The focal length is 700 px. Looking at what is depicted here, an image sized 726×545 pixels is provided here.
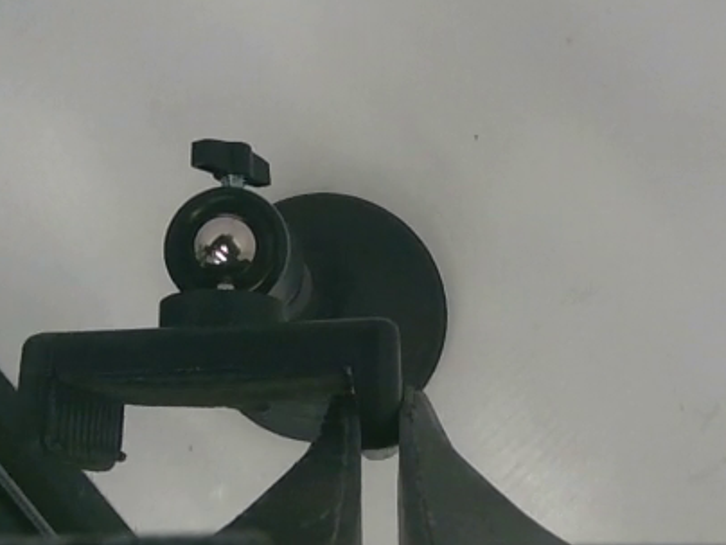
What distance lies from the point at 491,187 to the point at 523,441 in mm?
118

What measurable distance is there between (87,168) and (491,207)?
7.68 inches

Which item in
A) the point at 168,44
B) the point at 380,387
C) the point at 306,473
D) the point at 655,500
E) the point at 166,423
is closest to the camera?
the point at 306,473

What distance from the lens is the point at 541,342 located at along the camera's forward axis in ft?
1.040

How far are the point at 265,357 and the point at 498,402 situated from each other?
199mm

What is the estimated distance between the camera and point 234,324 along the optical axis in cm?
14.2

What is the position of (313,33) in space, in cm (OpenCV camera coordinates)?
(-2.4, -11.5, 34.8)

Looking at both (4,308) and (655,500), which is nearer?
(655,500)

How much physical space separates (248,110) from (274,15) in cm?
4.9

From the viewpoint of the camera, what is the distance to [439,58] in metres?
0.341

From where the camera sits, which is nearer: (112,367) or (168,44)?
(112,367)

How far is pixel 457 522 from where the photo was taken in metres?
0.078

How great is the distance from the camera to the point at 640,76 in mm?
332

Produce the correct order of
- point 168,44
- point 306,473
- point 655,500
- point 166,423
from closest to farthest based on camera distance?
point 306,473 < point 655,500 < point 166,423 < point 168,44

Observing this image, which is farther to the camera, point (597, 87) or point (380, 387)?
point (597, 87)

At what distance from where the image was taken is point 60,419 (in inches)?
5.38

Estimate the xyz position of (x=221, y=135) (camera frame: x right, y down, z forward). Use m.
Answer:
(-0.067, -0.065, 0.344)

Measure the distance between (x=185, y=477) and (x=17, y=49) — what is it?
0.226 meters

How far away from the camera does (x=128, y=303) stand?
0.336m

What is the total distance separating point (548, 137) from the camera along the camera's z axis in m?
0.331

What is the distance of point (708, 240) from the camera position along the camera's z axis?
12.51 inches

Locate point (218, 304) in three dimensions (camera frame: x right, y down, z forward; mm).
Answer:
(-30, 7, 147)

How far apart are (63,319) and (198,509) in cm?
11.1
